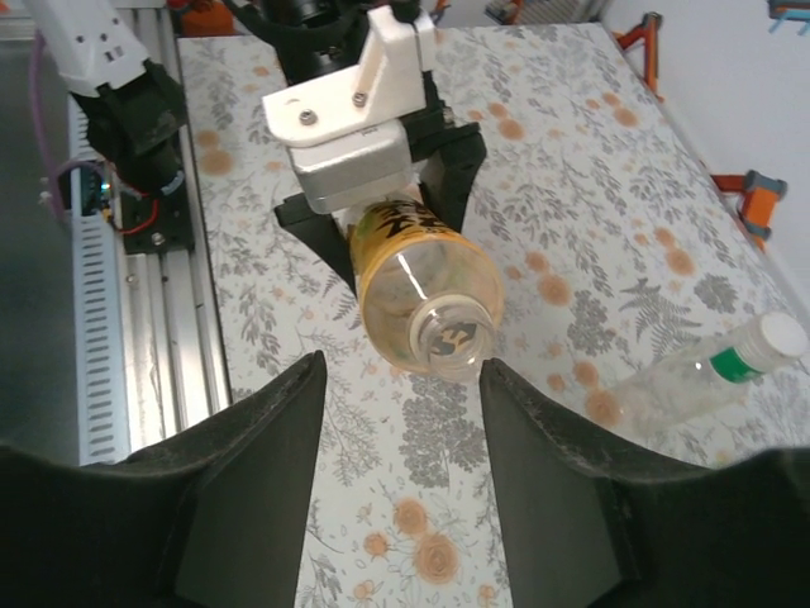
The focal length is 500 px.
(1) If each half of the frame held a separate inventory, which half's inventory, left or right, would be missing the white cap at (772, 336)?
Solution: Left.
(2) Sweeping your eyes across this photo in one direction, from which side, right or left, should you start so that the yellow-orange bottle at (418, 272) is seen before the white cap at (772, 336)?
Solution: Left.
